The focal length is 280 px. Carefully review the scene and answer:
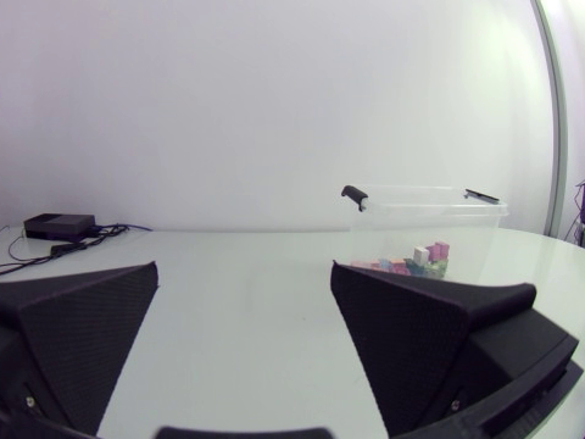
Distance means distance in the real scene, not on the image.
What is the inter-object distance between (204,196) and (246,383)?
603 mm

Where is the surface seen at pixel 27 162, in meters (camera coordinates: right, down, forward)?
(-0.959, -0.193, 0.647)

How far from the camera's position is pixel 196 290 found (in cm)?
46.2

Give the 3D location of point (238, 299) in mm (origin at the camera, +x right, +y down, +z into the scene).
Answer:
(-88, 137, 449)

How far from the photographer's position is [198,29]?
24.80 inches

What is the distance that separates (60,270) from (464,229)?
2.603 feet

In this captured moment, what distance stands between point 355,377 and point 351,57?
791 mm

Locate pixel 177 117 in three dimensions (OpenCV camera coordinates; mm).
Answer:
(-323, -292, 702)

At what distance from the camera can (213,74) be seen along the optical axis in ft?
2.230

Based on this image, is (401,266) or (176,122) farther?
(176,122)

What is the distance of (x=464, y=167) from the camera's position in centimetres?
85.6

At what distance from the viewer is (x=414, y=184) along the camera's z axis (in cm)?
84.7

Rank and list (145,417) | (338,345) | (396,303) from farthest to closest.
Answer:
1. (338,345)
2. (145,417)
3. (396,303)

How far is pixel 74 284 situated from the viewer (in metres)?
0.051

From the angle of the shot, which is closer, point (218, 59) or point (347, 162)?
point (218, 59)

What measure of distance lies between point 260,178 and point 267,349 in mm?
538

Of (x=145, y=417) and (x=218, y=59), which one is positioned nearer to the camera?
(x=145, y=417)

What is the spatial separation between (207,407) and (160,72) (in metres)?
0.811

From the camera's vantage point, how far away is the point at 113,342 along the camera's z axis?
6.2cm

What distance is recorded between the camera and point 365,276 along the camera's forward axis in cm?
8.5

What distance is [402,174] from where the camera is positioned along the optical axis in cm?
83.2

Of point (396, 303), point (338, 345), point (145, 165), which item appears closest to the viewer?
point (396, 303)

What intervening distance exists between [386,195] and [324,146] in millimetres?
309
